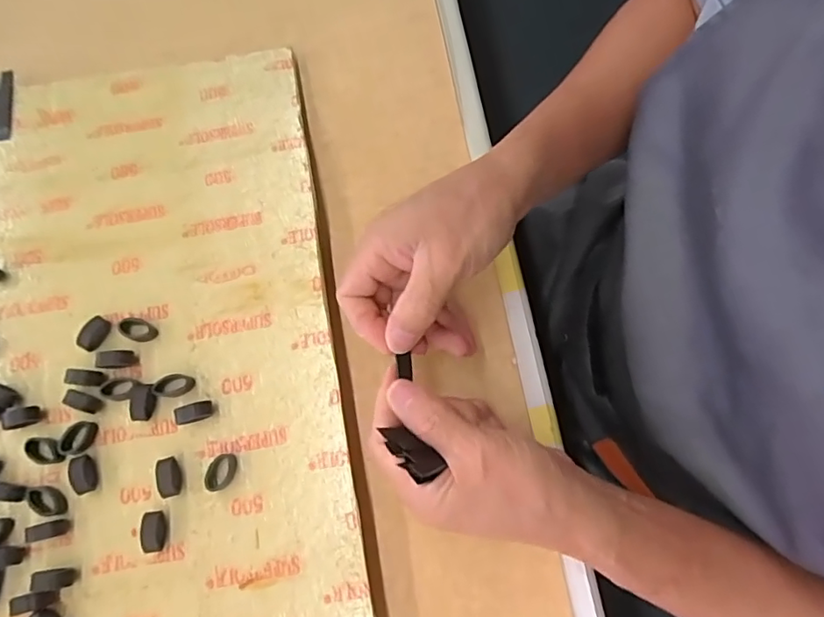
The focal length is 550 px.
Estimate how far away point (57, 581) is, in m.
0.30
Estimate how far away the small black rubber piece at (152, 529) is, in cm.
31.7
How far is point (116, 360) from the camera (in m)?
0.34
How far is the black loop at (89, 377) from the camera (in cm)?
34.1
